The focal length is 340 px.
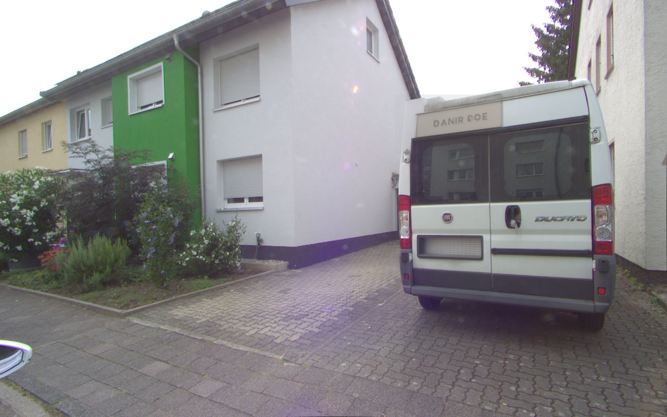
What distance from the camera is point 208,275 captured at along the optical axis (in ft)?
23.9

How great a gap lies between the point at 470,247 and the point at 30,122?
2003 centimetres

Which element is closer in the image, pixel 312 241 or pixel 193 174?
pixel 312 241

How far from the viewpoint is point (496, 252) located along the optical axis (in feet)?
11.3

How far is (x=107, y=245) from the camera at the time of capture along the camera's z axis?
6546 millimetres

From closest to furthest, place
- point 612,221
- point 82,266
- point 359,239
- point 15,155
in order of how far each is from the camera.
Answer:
point 612,221
point 82,266
point 359,239
point 15,155

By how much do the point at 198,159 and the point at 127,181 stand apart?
6.19 feet

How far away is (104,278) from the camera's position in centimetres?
640

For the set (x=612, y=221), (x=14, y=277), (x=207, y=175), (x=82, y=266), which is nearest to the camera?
(x=612, y=221)

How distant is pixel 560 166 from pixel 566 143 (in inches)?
8.6

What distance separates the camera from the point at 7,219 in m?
7.61

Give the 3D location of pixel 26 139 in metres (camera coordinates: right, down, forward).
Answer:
(-14.56, -3.46, 16.17)

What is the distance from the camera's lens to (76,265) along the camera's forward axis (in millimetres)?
6204

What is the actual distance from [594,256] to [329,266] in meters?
5.94

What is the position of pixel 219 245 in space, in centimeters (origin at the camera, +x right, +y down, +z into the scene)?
(-241, 62, 719)

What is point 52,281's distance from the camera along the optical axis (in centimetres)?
708

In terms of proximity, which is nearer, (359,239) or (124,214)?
(124,214)

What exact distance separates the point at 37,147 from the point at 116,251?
12.8 metres

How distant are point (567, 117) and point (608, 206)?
857 mm

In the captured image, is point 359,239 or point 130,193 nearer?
point 130,193

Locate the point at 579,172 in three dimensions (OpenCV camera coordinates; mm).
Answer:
(2233, -367, 3099)

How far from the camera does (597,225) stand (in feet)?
9.94

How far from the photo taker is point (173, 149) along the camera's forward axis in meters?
9.45
